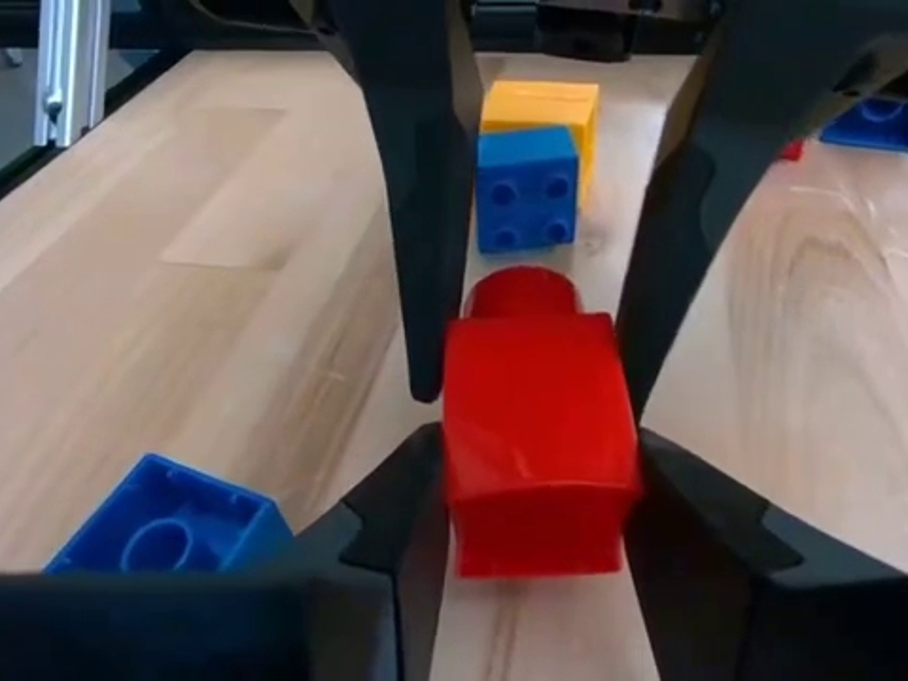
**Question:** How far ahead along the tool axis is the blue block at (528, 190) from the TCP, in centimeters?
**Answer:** Roughly 9.2 centimeters ahead of the tips.

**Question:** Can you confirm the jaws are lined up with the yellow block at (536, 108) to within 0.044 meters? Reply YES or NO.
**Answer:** NO

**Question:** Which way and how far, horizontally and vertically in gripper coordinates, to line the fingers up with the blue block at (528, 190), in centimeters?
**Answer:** It's 0.4 centimeters right and 3.4 centimeters up in the gripper's frame.

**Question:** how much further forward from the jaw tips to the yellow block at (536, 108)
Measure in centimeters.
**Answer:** The yellow block at (536, 108) is 12.1 centimeters ahead.

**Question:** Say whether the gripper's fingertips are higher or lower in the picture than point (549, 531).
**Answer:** The gripper's fingertips are higher in the picture.

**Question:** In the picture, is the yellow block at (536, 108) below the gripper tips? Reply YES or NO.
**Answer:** NO.

